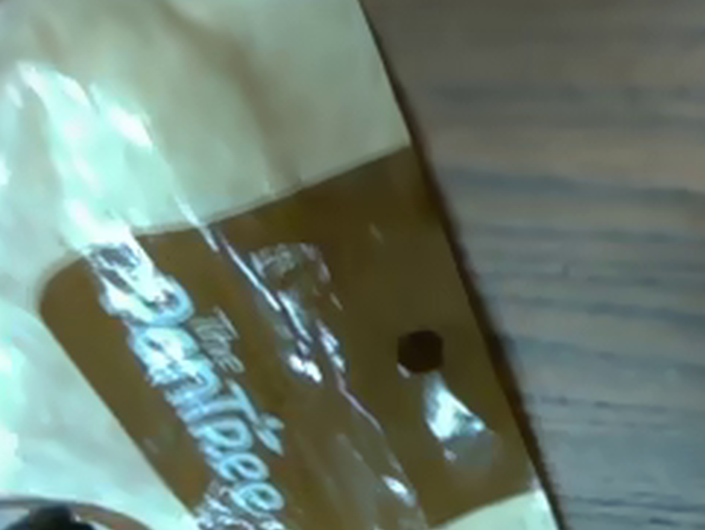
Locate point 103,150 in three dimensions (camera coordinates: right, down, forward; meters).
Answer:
(-0.036, -0.017, 0.148)

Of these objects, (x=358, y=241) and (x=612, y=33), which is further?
(x=358, y=241)

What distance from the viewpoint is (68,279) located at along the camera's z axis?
156 millimetres

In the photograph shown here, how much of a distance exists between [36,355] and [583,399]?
3.64 inches

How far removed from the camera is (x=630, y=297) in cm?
15.8

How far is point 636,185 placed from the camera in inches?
5.88

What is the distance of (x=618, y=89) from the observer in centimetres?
14.3

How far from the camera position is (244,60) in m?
0.152

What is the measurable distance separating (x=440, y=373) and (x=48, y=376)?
0.065 metres

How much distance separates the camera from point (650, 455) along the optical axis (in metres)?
0.171

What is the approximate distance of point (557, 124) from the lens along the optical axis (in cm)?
14.8

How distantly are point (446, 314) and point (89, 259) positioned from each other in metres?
0.059

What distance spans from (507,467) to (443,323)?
0.032 metres

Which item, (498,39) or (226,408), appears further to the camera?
(226,408)

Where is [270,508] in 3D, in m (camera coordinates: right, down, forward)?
(-0.014, 0.044, 0.181)

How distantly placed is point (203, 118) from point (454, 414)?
6.8 cm

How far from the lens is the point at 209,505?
0.593 ft

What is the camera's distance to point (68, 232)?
153 millimetres

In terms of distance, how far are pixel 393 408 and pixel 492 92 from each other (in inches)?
2.34

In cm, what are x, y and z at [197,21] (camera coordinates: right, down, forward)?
(-2.4, -3.8, 15.1)

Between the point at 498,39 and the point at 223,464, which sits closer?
the point at 498,39
